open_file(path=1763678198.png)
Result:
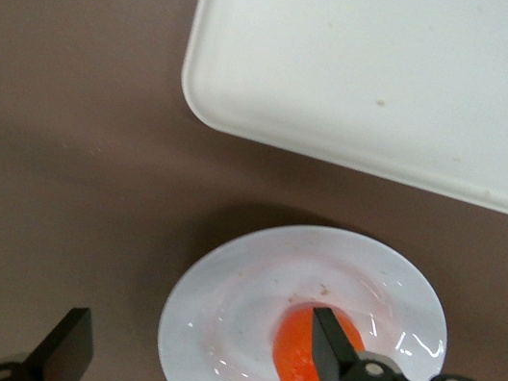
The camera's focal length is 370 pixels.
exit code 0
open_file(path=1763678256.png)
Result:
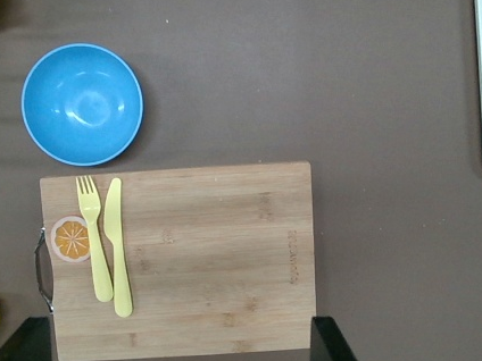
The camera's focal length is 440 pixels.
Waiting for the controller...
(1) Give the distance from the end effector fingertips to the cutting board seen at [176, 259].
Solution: Close to 38.4 cm.
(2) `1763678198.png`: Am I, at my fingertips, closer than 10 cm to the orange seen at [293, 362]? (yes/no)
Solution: no
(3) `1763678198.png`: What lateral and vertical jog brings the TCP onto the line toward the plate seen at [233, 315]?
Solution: Move the gripper 1.6 cm to the right and 7.3 cm down.
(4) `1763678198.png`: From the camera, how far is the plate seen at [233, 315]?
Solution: Roughly 31.9 cm from the viewpoint.
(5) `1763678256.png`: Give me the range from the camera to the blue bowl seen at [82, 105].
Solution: Roughly 52.5 cm from the viewpoint.
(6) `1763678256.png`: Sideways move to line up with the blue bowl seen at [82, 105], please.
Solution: Best guess: 14.2 cm to the left.
